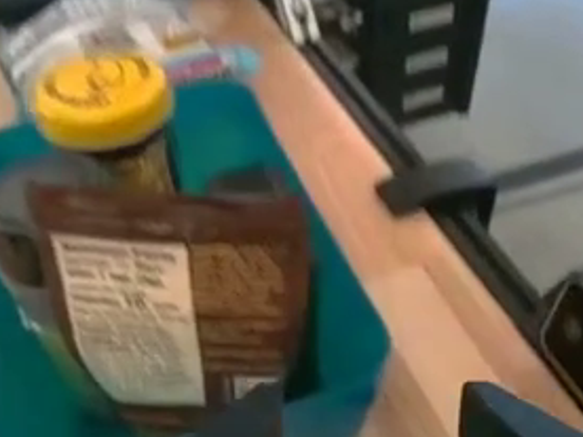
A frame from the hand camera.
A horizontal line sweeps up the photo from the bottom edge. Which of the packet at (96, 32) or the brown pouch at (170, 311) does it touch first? the brown pouch
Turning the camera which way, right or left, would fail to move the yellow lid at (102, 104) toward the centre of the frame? right
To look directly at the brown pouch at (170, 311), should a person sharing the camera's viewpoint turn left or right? left
